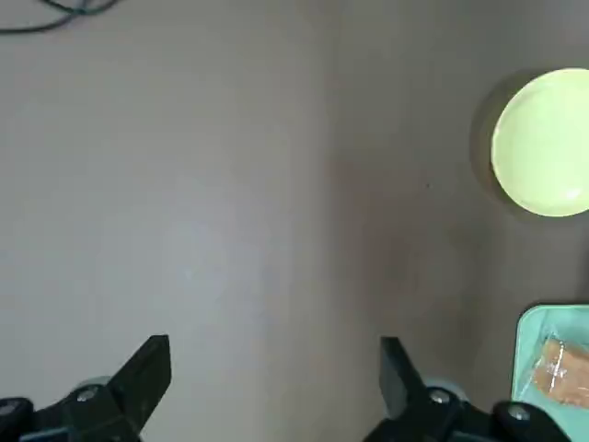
How far does pixel (454,139) sit from pixel (546,289) (cm)? A rough figure will do. Spell it out.
Answer: Twenty-five centimetres.
Are the camera and pixel (444,355) separated by more than 77 centimetres?
Answer: Nope.
how much further back is pixel (385,412) compared to pixel (539,17)
I need it in cm. A rough figure will do. Spell it out.
Answer: Eight centimetres.
I'd like the distance from the camera to pixel (546,289). I need it in cm. A rough figure will do. Spell it out.
Answer: Fifty centimetres.
Along the viewing direction, how far away is pixel (32,284) (cm)? A rough figure will do. Spell it out.
Answer: Fifty centimetres.
I'd like the distance from the camera to pixel (454,139). I need it in cm. A rough figure will do. Spell it out.
Answer: Forty-seven centimetres.
Can you estimate how far pixel (385,412) is from pixel (32,284) (cm)? A rough figure will do. Spell it out.
Answer: Fifty-five centimetres.
